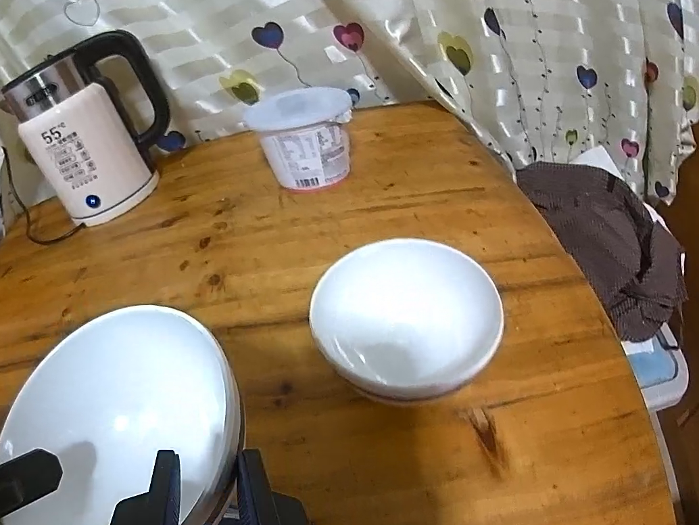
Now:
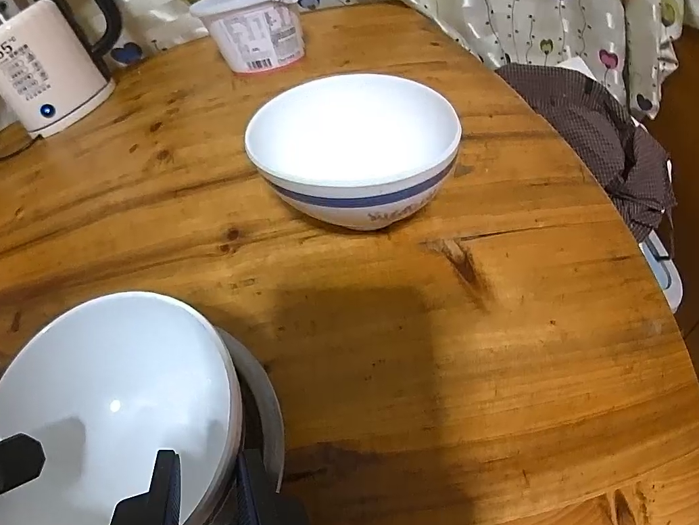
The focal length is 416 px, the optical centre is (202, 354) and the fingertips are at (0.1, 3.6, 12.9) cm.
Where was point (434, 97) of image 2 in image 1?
[481, 273]
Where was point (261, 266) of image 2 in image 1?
[312, 424]
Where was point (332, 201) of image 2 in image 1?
[386, 385]
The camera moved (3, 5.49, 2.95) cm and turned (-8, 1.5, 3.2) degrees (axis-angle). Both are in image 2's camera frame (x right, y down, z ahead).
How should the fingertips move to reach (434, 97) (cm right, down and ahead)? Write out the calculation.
Match in image 1: (481, 273)
Lens distortion: too large to triangulate
Depth by eye: about 16.2 cm
Right of the camera: about 12.2 cm
Down from the camera: about -13.5 cm
Offset = (right, down, depth) - fingertips = (12.2, -13.5, 16.2) - (0.1, 3.6, 12.9) = (12.1, -17.1, 3.3) cm
Between the fingers? no
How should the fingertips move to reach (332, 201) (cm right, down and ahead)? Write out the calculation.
Match in image 1: (386, 385)
Lens distortion: too large to triangulate
Depth by eye: about 16.5 cm
Right of the camera: about 5.7 cm
Down from the camera: about -6.6 cm
Offset = (right, down, depth) - fingertips = (5.7, -6.6, 16.5) - (0.1, 3.6, 12.9) = (5.6, -10.2, 3.6) cm
Between the fingers? no
